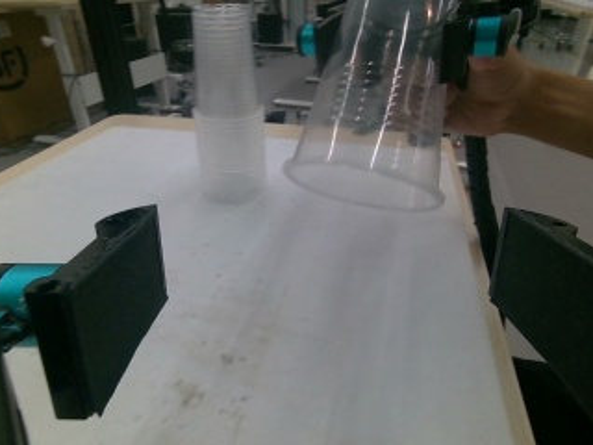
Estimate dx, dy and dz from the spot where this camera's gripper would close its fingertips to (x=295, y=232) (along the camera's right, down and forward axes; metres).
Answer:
(-0.009, 0.002, 0.260)

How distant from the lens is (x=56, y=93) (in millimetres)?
2225

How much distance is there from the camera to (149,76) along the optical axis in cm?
238.8

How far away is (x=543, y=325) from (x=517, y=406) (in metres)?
0.179

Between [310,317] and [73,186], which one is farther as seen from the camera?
[73,186]

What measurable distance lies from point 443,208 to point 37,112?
2.419 m

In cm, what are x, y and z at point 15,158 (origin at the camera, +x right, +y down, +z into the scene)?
(-141.3, -32.2, 199.0)

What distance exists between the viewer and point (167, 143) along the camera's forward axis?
1.851ft

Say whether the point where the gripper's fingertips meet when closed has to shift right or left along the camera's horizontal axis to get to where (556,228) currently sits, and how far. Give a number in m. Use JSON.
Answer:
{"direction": "right", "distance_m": 0.047}

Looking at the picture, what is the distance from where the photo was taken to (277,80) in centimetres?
319.4

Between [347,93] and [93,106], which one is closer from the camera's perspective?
[347,93]

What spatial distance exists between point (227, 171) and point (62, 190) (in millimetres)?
198

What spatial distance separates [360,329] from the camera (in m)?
0.275

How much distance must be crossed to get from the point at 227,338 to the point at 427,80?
198 millimetres

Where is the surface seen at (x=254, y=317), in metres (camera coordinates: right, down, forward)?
(-0.029, 0.067, 0.283)

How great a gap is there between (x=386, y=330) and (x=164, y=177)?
1.051ft

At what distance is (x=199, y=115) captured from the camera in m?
0.382

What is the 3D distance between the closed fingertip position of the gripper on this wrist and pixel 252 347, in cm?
16.9

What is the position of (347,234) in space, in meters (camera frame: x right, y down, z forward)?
(0.047, 0.011, 0.372)

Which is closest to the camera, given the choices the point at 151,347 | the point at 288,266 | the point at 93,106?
the point at 151,347

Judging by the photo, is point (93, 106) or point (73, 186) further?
point (93, 106)

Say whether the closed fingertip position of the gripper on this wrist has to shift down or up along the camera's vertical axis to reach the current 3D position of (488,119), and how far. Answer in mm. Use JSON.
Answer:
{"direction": "up", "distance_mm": 77}

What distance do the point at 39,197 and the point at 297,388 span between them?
0.362m

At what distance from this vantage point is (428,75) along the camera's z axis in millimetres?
154

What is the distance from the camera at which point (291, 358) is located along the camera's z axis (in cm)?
25.4

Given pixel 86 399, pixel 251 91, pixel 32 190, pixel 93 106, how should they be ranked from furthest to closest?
pixel 93 106 → pixel 32 190 → pixel 251 91 → pixel 86 399

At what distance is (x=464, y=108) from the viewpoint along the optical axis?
0.267m
